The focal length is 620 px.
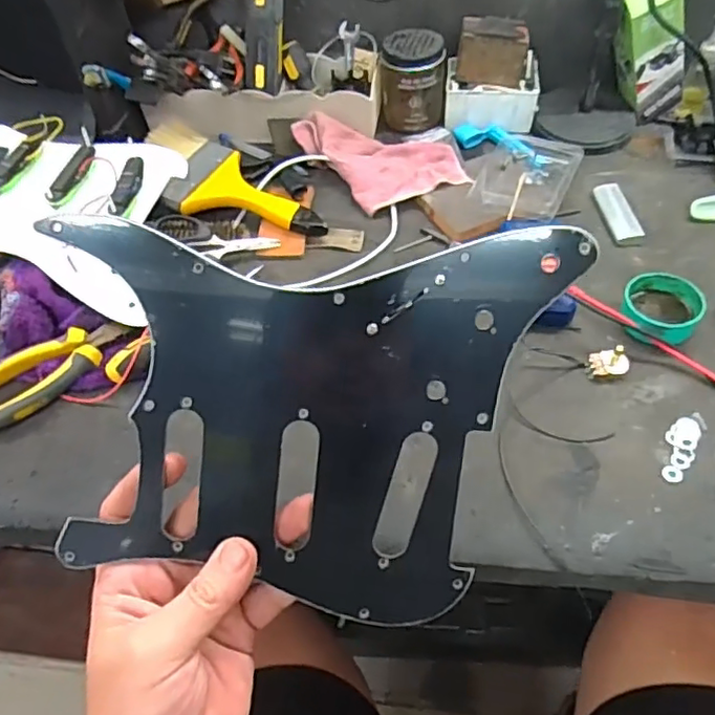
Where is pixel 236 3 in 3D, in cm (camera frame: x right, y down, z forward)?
(-13.7, -40.2, 70.4)

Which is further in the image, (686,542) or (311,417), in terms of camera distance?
(686,542)

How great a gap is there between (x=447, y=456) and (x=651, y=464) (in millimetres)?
208

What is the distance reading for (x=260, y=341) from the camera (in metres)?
0.309

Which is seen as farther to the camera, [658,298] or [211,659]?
[658,298]

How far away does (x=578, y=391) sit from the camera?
48.8 cm

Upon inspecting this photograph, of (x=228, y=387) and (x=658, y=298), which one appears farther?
(x=658, y=298)

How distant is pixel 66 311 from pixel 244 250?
0.169 meters

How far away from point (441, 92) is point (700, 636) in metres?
0.598

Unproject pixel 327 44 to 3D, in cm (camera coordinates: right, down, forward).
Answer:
(-3.5, -36.5, 72.4)

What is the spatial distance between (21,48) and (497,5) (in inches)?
20.20

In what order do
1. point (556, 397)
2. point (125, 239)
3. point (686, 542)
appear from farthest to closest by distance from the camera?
point (556, 397)
point (686, 542)
point (125, 239)

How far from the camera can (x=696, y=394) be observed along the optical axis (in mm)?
479

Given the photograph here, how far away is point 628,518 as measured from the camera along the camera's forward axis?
42.3 centimetres

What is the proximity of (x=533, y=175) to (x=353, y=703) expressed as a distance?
1.841 ft

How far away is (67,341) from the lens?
20.77 inches

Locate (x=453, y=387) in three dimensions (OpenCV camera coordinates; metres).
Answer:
(0.049, 0.015, 0.315)

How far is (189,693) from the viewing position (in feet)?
0.954

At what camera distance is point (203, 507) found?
1.054 feet

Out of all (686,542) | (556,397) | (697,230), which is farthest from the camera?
(697,230)

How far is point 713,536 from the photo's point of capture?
1.353ft

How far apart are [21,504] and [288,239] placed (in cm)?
32.8

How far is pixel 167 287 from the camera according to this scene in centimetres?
29.7
